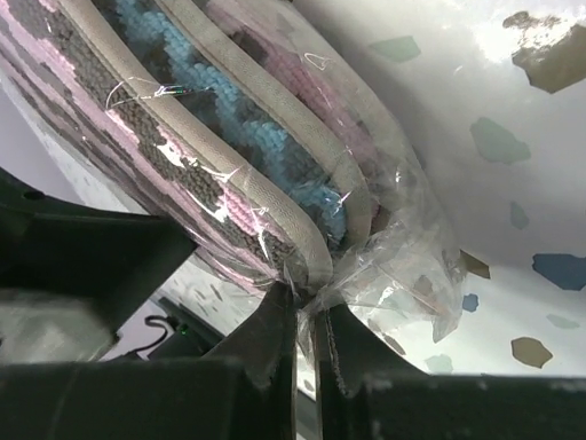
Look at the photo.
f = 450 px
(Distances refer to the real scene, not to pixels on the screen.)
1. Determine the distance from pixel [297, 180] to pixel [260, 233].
0.6 inches
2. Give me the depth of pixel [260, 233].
4.5 inches
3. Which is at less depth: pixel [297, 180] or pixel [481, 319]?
Pixel [297, 180]
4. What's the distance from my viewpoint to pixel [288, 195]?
4.3 inches
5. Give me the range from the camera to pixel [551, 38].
3.3 inches
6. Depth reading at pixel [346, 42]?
4.9 inches
